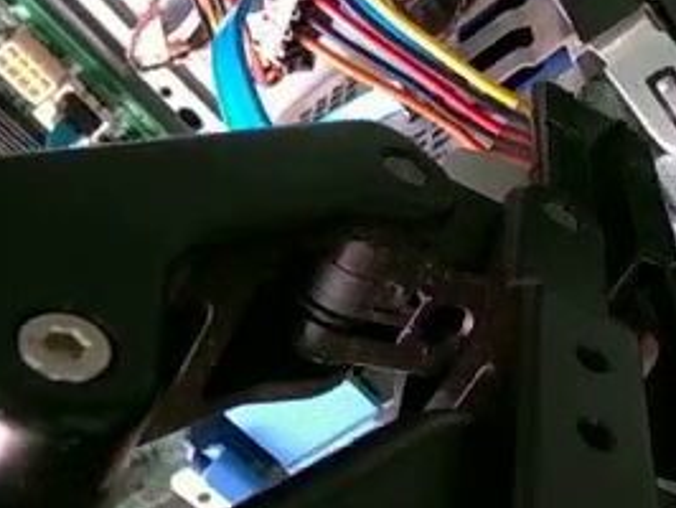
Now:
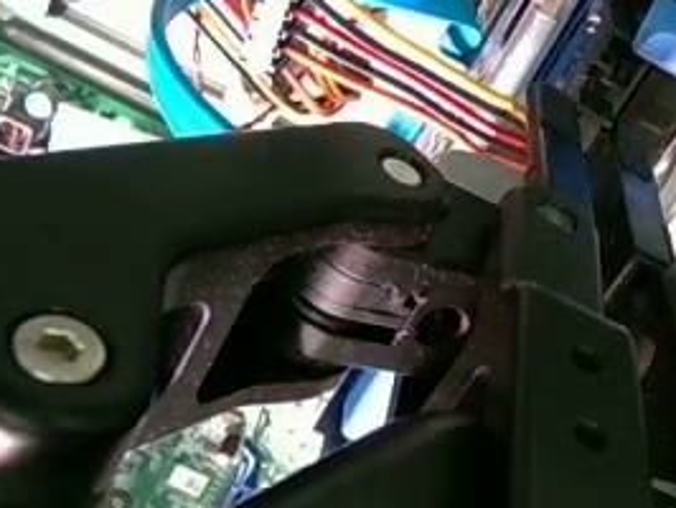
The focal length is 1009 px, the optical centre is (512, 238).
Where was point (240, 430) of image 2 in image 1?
hidden
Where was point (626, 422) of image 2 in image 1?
on the gripper
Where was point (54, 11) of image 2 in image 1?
out of view
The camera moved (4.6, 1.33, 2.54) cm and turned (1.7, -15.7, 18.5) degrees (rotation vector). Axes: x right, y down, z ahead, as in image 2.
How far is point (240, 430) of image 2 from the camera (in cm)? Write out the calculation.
Same point in image 1: hidden, so can't triangulate
Estimated depth ≈ 36.8 cm
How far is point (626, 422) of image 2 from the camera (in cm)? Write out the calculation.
Same point in image 1: it moves with the camera, so can't triangulate
Estimated depth ≈ 8.7 cm
